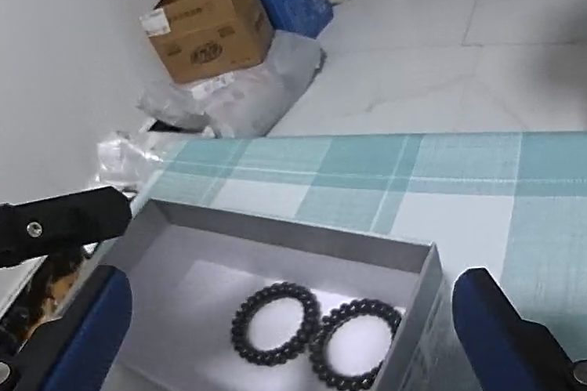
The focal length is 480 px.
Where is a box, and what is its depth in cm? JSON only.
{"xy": [210, 25], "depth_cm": 112.1}
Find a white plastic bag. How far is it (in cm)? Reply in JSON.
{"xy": [240, 103], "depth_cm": 109.7}
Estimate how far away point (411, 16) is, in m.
1.358
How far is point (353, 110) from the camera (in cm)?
111.7
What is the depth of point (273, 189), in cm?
35.1
